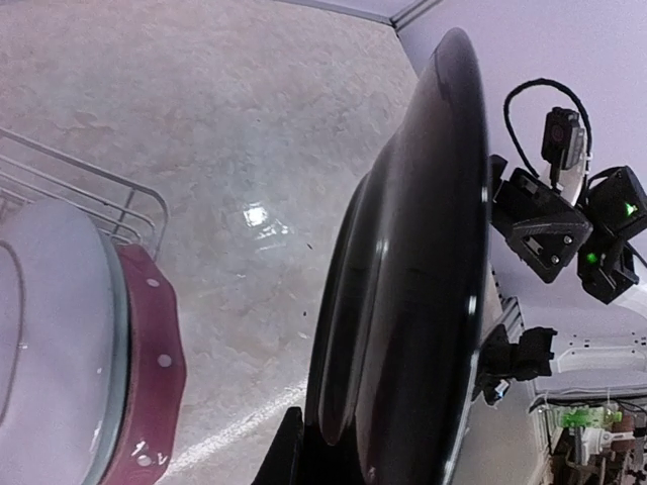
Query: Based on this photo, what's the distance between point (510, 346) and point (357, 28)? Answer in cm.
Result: roughly 68.7 centimeters
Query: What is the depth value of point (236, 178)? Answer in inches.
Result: Roughly 15.7 inches from the viewpoint.
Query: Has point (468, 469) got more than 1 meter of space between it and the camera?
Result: Nope
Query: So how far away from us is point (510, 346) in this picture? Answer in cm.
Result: About 60.2 centimeters.
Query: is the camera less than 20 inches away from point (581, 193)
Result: Yep
